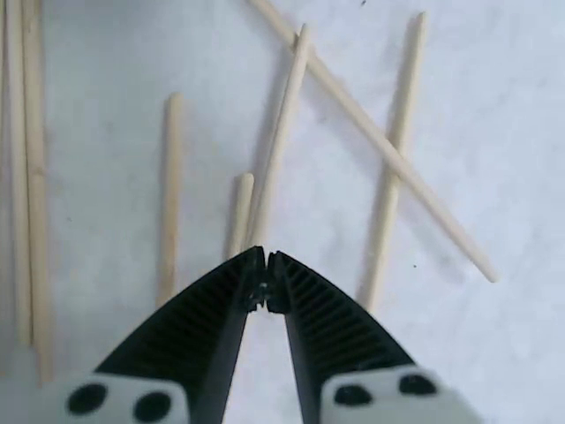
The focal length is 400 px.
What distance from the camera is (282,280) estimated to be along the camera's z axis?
117 millimetres

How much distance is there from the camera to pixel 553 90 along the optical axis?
0.519 ft

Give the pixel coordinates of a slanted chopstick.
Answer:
[282, 133]

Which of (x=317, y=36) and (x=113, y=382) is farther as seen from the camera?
(x=317, y=36)

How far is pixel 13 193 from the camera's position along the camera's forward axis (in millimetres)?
157

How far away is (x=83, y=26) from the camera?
0.157 m

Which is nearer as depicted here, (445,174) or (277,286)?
(277,286)

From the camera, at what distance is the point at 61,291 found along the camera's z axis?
160 millimetres

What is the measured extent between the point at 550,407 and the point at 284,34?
185mm

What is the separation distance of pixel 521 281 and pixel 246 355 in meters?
0.113

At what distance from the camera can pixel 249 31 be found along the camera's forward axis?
157 mm

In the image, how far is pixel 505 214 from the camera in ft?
0.524

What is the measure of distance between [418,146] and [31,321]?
169 mm

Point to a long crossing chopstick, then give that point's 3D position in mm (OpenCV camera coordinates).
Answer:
[372,133], at (37, -29, 158)

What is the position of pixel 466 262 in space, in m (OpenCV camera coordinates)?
(0.075, 0.022, 0.161)

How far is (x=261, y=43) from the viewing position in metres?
0.157

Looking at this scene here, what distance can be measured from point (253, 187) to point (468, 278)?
93mm

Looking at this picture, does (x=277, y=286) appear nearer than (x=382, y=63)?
Yes

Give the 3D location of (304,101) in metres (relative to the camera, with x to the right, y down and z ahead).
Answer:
(0.011, -0.042, 0.158)
